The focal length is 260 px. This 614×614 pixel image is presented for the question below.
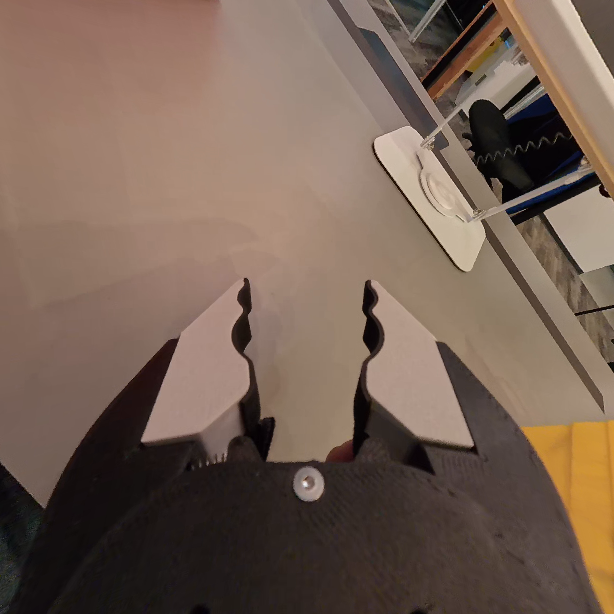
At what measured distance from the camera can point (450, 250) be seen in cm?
35.9

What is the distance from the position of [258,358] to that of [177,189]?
13.0cm

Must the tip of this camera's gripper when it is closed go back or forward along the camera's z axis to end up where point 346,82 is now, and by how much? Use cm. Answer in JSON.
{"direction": "forward", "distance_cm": 21.1}

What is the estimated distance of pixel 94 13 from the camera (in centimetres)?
18.8

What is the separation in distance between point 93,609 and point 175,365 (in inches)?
2.01

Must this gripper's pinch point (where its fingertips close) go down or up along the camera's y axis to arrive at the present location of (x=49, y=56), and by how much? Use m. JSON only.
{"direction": "up", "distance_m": 0.142}

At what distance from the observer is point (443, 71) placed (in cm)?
150.4

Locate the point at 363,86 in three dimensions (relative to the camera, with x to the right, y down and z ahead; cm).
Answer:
(8.5, -33.3, 38.8)

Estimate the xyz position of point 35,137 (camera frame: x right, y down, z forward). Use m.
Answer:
(-0.152, -0.094, 0.144)

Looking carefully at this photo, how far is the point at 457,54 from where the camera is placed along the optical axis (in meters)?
1.445

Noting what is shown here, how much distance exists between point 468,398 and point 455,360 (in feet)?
0.050

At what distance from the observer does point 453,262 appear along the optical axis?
359 millimetres

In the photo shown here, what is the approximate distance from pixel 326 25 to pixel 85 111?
409 mm

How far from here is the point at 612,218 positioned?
3224 mm

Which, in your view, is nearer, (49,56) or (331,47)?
(49,56)

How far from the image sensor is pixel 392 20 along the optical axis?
2.935 meters

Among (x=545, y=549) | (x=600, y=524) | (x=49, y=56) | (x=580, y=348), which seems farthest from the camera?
(x=580, y=348)

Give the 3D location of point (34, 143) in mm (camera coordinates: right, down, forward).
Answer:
(-151, -91, 143)

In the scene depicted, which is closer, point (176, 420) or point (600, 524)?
point (176, 420)

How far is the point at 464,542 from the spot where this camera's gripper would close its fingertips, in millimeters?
125

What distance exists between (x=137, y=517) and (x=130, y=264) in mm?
141

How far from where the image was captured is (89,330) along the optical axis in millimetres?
130

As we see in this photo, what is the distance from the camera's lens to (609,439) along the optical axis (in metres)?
0.231

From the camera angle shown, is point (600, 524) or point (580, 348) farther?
point (580, 348)

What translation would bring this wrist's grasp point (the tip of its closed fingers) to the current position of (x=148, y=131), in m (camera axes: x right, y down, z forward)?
(-0.112, -0.109, 0.029)

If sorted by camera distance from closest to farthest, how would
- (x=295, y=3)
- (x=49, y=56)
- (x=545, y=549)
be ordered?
(x=545, y=549) < (x=49, y=56) < (x=295, y=3)

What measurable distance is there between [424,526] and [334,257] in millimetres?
212
